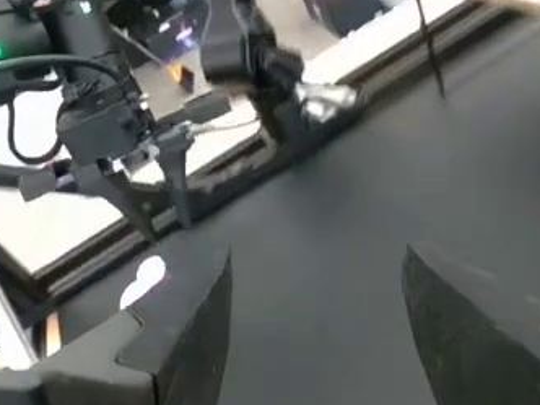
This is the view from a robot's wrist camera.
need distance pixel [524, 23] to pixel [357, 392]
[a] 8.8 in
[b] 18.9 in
b

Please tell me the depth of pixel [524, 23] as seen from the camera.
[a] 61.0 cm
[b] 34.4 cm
a

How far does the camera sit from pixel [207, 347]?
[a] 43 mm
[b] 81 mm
b

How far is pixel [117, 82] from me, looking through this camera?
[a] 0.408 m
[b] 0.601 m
a

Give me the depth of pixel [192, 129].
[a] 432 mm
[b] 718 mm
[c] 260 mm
a

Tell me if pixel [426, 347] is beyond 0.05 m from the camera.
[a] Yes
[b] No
a

